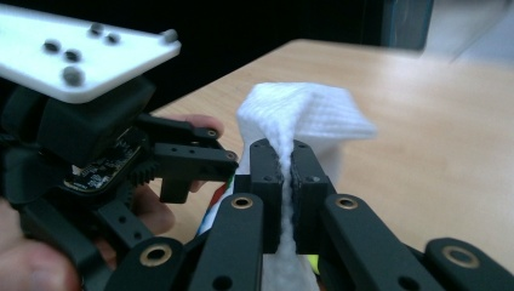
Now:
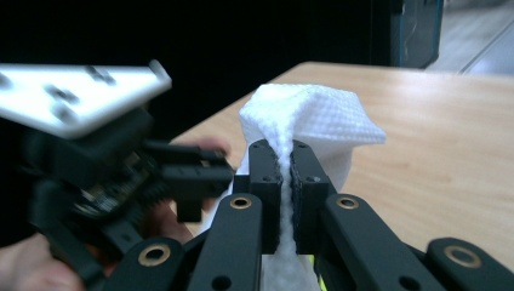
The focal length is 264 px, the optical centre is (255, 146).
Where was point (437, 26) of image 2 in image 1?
[426, 16]
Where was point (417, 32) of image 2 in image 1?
[407, 21]
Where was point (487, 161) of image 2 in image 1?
[480, 147]
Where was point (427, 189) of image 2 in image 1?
[419, 172]
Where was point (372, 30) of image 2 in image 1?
[364, 15]
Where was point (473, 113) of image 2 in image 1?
[466, 99]
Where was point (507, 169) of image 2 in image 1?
[498, 155]
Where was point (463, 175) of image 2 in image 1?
[456, 159]
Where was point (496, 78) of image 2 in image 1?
[489, 66]
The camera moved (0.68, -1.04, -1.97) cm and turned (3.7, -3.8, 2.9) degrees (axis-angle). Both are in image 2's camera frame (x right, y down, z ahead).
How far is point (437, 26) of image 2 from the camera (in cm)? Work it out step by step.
Same point in image 1: (426, 16)
Lens distortion: small
Without the rotation = (426, 16) rotated by (-3.7, 3.8, -2.9) degrees = (440, 22)
Disparity in y = 22 − 26 = -4 px, too small to triangulate
Depth by eye ≈ 162.6 cm
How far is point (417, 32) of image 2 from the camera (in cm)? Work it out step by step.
Same point in image 1: (407, 21)
Lens distortion: small
Without the rotation = (407, 21) rotated by (-3.7, 3.8, -2.9) degrees = (420, 29)
Disparity in x = 420 − 417 = 3 px, too small to triangulate
Depth by eye ≈ 156.8 cm
